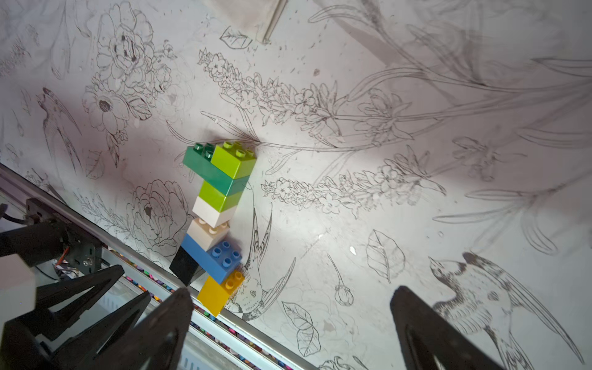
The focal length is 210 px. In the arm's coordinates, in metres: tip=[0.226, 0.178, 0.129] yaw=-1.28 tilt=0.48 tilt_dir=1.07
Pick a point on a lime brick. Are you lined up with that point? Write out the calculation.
Lime brick: at (220, 202)
Going straight down, the gripper lands at: (333, 219)
Gap right in the picture ≈ -0.111 m
Gap up in the picture ≈ 0.014 m
Picture right, in the arm's axes = (cos(yaw), sin(yaw)) = (cos(-1.28), sin(-1.28)) = (0.287, -0.958)
Picture up, in the arm's axes = (-sin(yaw), cos(yaw)) = (0.958, 0.287)
Move = gap right * picture right + gap up * picture up = -0.111 * (0.287, -0.958) + 0.014 * (0.958, 0.287) = (-0.018, 0.110) m
Target = tip + move = (0.226, 0.178) + (-0.018, 0.110) = (0.208, 0.288) m
Length of the move = sqrt((-0.018)^2 + 0.110^2) = 0.111 m
Lined up (within 0.02 m)? 0.111 >= 0.02, so no
